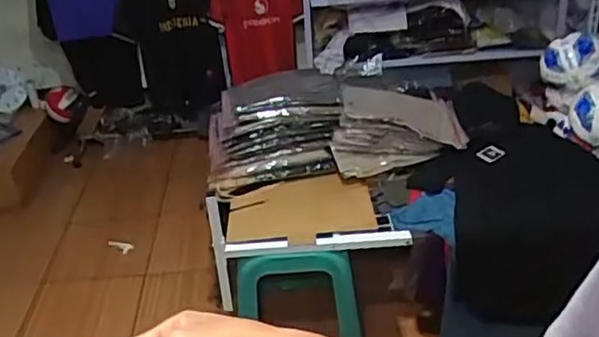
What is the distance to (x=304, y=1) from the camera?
8.393 ft

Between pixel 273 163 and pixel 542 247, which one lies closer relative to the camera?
pixel 542 247

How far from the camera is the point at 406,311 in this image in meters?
2.03

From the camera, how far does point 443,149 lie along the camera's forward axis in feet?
5.93

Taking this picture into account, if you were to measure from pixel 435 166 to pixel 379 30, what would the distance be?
1.01m

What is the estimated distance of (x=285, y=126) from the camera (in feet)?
6.00

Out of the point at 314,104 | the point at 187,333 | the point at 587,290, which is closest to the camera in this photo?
the point at 587,290

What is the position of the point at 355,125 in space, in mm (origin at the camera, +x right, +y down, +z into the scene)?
(161, -124, 1778)

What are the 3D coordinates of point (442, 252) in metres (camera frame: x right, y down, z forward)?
(0.366, 0.216, 1.613)

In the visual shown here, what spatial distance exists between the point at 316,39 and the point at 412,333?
1.32 m

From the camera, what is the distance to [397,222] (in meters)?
1.71

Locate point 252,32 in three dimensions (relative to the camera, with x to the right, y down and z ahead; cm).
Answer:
(-21.0, -60.4, 274.1)

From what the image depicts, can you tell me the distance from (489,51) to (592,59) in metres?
0.92

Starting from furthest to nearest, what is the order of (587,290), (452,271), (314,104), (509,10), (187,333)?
1. (509,10)
2. (314,104)
3. (452,271)
4. (187,333)
5. (587,290)

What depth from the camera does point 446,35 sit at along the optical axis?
2.60 m

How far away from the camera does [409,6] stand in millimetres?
2512

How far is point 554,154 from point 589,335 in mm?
1508

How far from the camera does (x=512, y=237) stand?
1628 mm

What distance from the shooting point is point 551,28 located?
257.5cm

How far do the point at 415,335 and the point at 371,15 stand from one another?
1.30m

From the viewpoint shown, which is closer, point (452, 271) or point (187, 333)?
point (187, 333)

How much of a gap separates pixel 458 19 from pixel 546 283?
128.5 centimetres

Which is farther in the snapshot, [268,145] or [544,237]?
[268,145]
